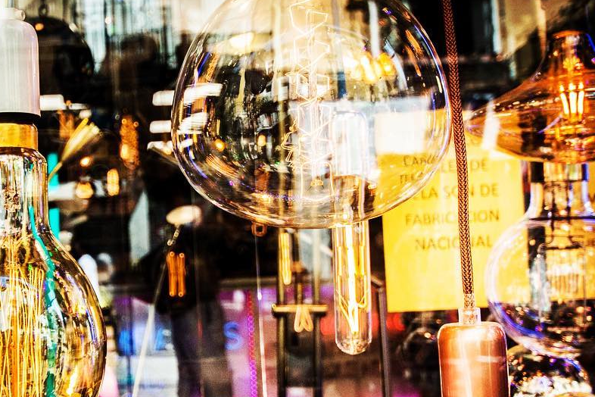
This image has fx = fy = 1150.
### What's the camera's distance to the teardrop bulb at (11, 291)? In cm, please. Just the number.
63.0

### Looking at this photo, is the spot at (232, 104) farther from the camera than the spot at (111, 170)? Yes or no?
No.

### What's the straight distance from the vertical filament tube at (352, 289) over to the teardrop bulb at (11, 291)? In cm, please. Just the number.
32.7

### Please identify which of the spot at (285, 358) and the spot at (481, 331) is nearest the camera.
spot at (481, 331)

### What is the distance between the camera and the vertical filament tube at (352, 289)? In cm, please. Just the number.
87.1

### Any idea how far the spot at (481, 331) is from the spot at (285, 358)? In cm, please. Just the number.
26.4

